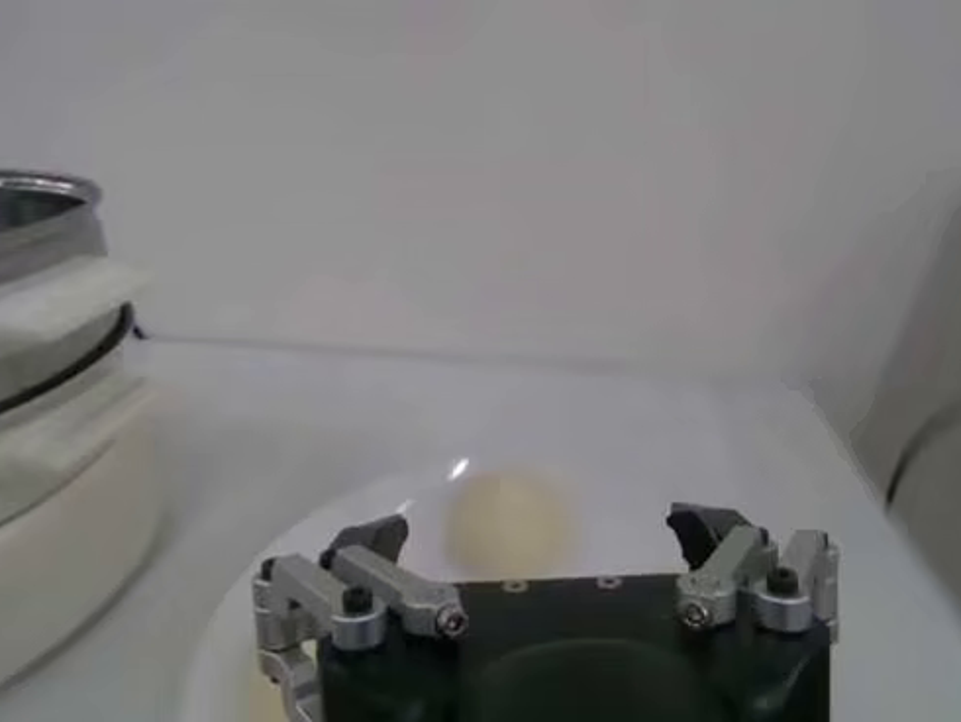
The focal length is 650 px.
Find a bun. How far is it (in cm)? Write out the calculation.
Position in the image: (510, 520)
Edge pixels: (446, 524), (571, 524)
Size in the image = 571 - 446 = 125 px
Actual size ≈ 8.2 cm
Distance from the camera = focal length * actual size / size in the image = 650 * 8.2 / 125 = 42.6 cm
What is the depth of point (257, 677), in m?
0.305
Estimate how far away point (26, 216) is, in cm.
43.5
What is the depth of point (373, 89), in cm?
56.8
